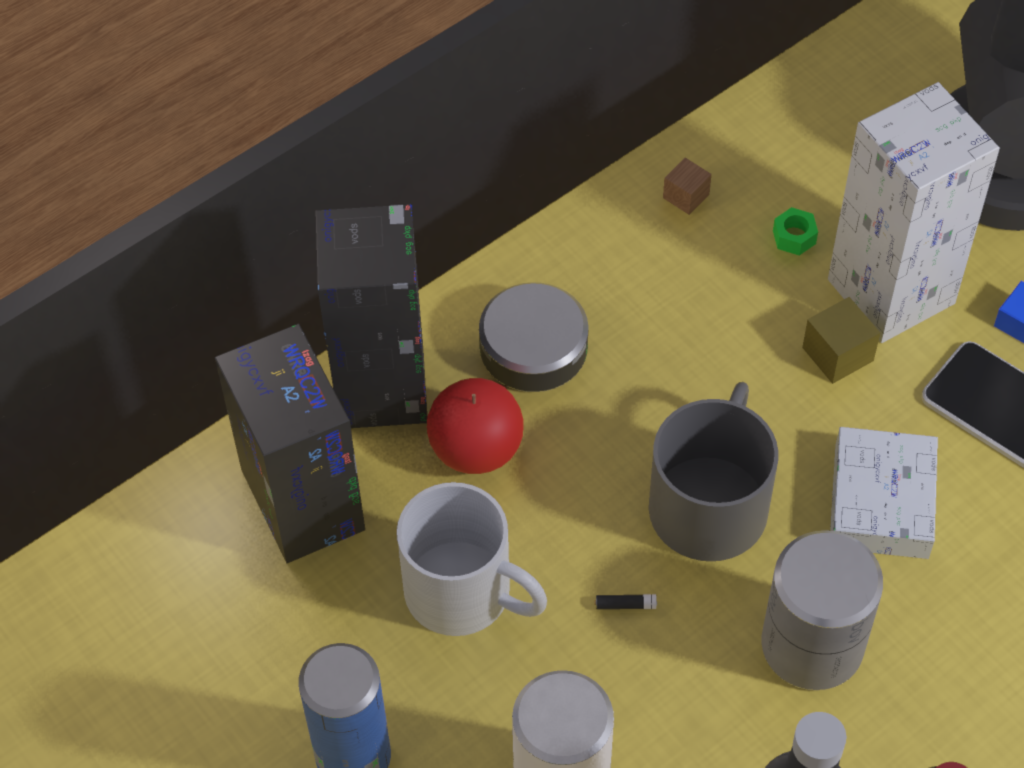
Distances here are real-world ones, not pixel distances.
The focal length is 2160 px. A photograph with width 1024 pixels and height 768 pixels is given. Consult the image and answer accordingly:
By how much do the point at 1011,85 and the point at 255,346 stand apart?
0.61 meters

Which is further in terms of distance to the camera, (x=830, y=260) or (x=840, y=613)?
(x=830, y=260)

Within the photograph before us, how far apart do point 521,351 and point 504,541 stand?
201 mm

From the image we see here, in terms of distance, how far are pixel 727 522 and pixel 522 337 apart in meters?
0.23

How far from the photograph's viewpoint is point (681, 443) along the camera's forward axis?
1612 millimetres

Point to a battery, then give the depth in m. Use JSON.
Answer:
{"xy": [626, 601], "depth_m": 1.569}

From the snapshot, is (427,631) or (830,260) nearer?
(427,631)

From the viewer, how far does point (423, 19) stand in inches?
106.18

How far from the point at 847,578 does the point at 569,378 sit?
0.31m

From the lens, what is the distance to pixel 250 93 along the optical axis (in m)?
2.64

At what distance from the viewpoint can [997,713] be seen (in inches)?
60.23

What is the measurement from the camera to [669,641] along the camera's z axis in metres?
1.56

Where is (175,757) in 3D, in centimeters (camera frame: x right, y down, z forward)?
(-23.7, 26.3, 152.0)

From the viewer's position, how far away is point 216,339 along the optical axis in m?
1.76

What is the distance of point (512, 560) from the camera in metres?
1.60

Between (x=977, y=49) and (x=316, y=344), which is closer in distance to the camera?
(x=977, y=49)

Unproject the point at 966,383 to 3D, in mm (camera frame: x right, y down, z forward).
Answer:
(351, 0, 1668)

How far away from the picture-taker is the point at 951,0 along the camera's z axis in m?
1.89
